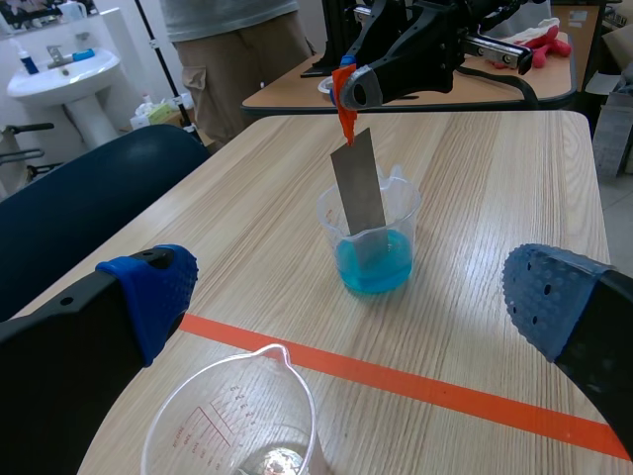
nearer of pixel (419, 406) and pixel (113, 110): pixel (419, 406)
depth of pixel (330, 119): 75 centimeters
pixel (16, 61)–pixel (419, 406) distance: 267 centimeters
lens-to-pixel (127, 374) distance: 9 centimeters
